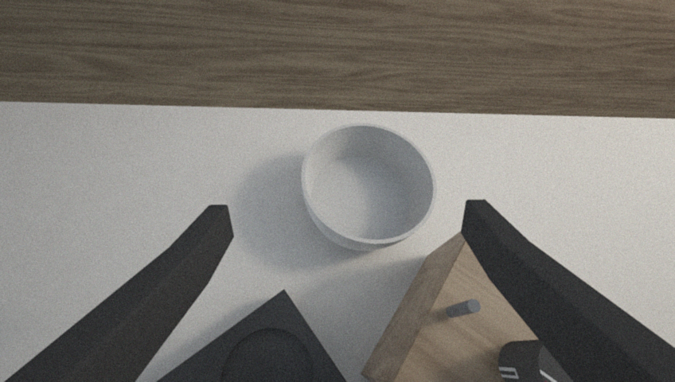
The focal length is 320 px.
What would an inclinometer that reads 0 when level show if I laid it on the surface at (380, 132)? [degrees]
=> 85°
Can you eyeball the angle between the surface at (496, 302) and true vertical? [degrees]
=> 90°
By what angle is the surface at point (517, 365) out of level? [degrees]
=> 90°
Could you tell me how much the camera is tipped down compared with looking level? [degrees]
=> 62°
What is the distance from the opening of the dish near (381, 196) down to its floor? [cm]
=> 2.9 centimetres
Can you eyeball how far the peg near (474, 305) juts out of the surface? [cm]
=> 1.8 centimetres
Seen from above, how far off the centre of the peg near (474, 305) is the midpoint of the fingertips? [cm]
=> 5.4 centimetres
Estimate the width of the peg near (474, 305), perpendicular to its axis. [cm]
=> 0.5 centimetres
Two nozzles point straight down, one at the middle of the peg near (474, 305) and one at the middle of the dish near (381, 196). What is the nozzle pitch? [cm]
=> 8.1 centimetres
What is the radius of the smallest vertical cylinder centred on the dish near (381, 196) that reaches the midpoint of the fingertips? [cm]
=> 5.7 centimetres
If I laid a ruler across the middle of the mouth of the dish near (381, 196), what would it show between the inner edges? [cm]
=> 7.7 centimetres
